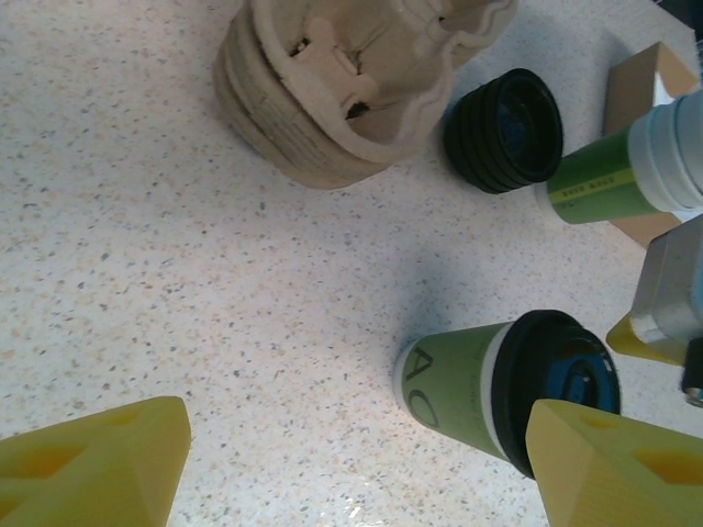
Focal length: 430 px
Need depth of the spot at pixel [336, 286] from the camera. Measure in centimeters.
29.3 cm

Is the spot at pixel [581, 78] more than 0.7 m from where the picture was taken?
no

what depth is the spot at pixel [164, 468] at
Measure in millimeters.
83 mm

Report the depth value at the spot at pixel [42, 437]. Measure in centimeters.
7.1 cm

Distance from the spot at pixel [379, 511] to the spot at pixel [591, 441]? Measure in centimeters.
25.3 cm

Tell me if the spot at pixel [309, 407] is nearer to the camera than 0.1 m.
no

